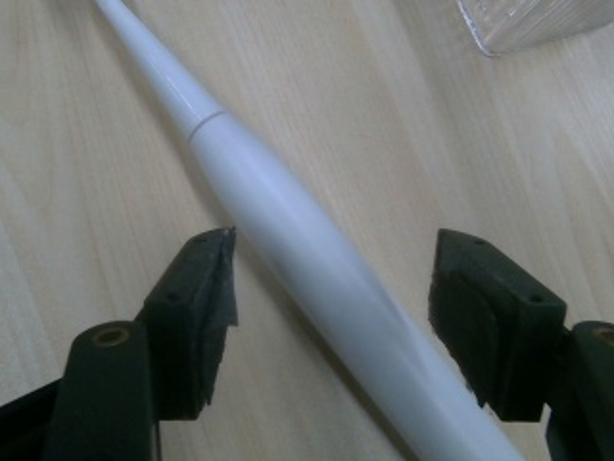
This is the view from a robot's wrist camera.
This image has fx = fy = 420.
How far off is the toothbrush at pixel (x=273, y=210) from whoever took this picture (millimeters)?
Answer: 123 mm
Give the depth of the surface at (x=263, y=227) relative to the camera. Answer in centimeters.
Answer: 12 cm
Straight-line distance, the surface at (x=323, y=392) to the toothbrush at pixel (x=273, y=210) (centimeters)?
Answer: 6 cm
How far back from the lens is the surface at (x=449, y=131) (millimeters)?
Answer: 165 mm
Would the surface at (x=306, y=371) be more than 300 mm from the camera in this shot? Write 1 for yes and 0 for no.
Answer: 0
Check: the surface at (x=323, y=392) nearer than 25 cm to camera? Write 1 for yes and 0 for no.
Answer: 1
